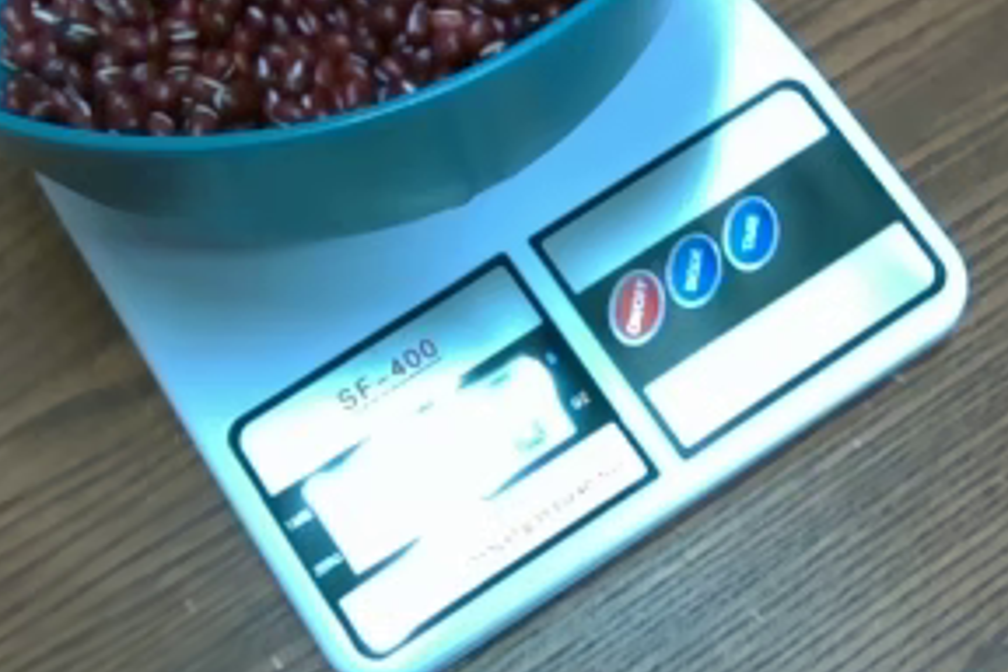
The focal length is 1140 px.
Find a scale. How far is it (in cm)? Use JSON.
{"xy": [470, 386], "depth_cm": 23.0}
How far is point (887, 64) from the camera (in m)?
0.265
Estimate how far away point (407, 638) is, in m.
0.218
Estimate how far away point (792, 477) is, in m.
0.237
